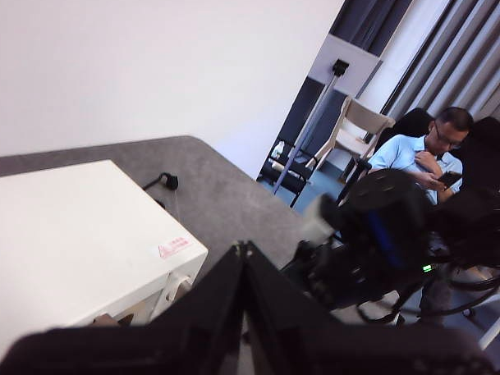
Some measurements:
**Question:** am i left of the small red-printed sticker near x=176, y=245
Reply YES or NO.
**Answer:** NO

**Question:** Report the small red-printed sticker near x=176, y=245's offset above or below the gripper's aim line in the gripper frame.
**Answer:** Shift 15.5 cm down.

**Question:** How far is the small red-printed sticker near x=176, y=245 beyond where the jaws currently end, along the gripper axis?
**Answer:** Around 27.4 cm to go.

